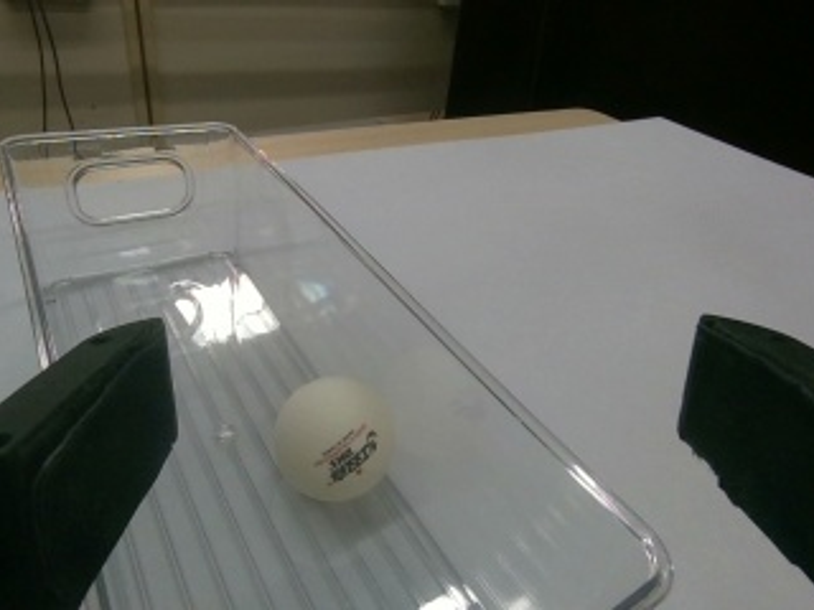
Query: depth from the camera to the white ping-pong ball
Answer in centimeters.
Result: 17.2
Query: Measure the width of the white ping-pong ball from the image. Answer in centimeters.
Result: 3.8
